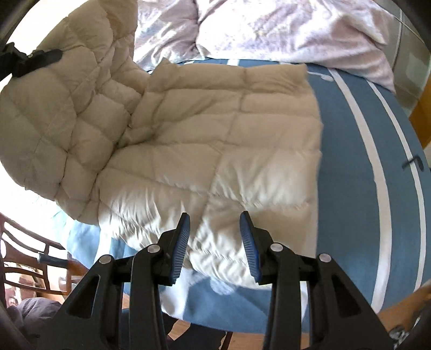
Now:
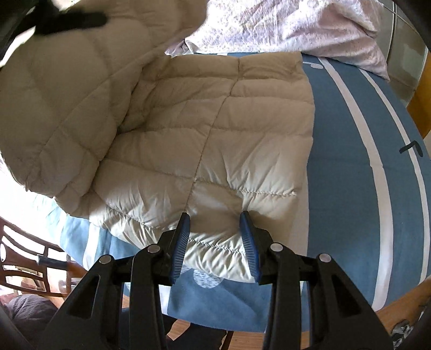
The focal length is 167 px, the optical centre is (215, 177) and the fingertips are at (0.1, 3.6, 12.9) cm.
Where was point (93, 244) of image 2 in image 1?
[104, 251]
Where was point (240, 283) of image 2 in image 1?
[253, 291]
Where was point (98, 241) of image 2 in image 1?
[110, 248]
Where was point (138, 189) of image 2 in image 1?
[154, 202]
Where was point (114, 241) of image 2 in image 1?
[128, 249]
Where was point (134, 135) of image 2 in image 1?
[145, 148]
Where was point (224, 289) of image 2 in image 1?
[239, 295]
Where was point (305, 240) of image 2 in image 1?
[314, 251]
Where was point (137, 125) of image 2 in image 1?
[146, 138]
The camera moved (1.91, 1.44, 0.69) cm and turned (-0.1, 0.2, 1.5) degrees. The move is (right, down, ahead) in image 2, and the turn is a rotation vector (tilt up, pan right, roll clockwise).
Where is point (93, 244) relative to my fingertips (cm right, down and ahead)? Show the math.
Same point in image 1: (104, 251)
Lens distortion: too large to triangulate
Estimated depth ~ 18.6 cm
Right of the camera ~ -18.6 cm
Down from the camera ~ 10.2 cm
From the fingertips = (right, down, depth) - fingertips = (-18.6, 10.2, 18.6) - (0.1, 3.6, 12.9) = (-18.7, 6.6, 5.7) cm
Would the fingertips close on that exact spot? no
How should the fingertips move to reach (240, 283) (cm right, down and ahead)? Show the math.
Same point in image 1: (253, 291)
Lens distortion: too large to triangulate
Estimated depth ~ 13.7 cm
Right of the camera ~ 2.4 cm
Down from the camera ~ 10.4 cm
From the fingertips = (right, down, depth) - fingertips = (2.4, 10.4, 13.7) - (0.1, 3.6, 12.9) = (2.3, 6.8, 0.8) cm
Would the fingertips close on that exact spot? no
